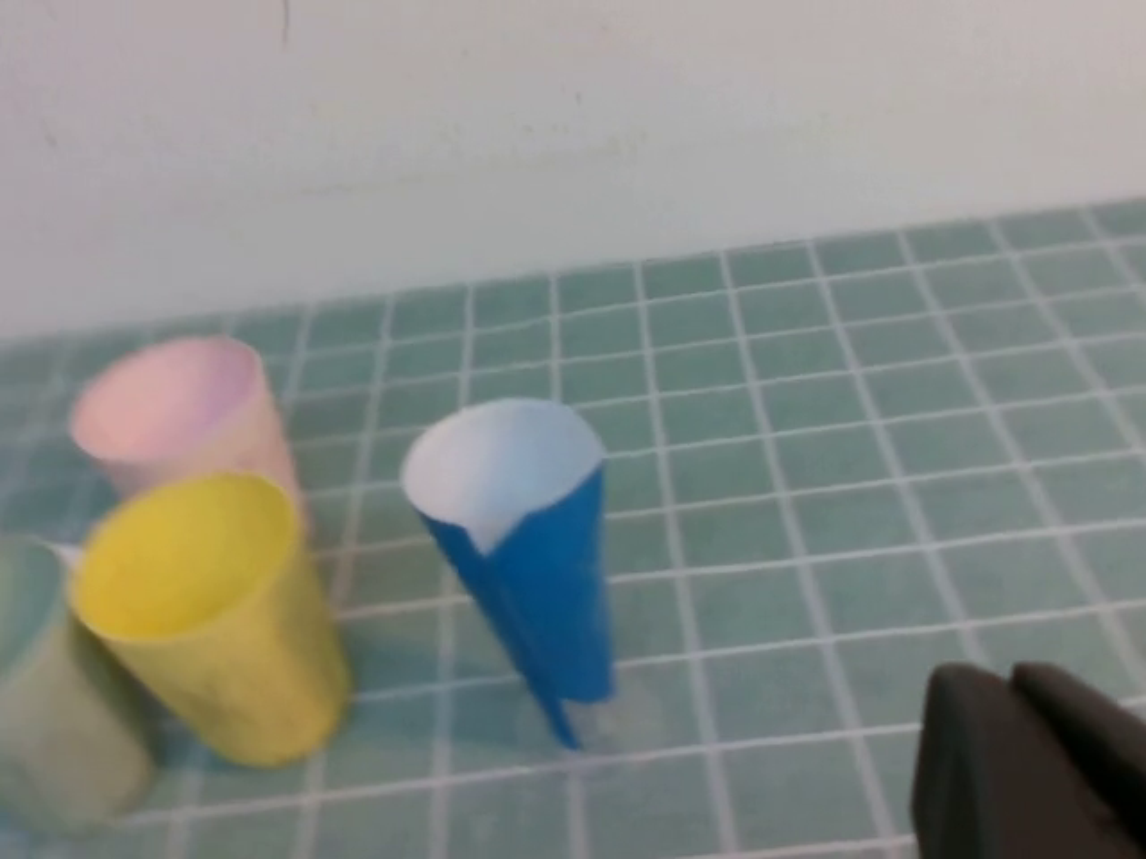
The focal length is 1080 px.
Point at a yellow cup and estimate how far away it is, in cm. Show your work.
Location: (197, 586)
Endpoints: (161, 488), (253, 765)
Apparent size = sqrt((253 - 161)**2 + (765 - 488)**2) = 292 px
Actual size ~ 9.7 cm
Depth = focal length * actual size / apparent size = 1080 * 9.7 / 292 = 35.9 cm
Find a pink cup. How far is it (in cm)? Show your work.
Location: (185, 407)
Endpoints: (73, 407), (280, 424)
Apparent size = sqrt((280 - 73)**2 + (424 - 407)**2) = 208 px
Actual size ~ 8.3 cm
Depth = focal length * actual size / apparent size = 1080 * 8.3 / 208 = 43.1 cm
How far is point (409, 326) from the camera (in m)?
0.546
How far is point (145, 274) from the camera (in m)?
0.572
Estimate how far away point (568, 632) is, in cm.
31.1
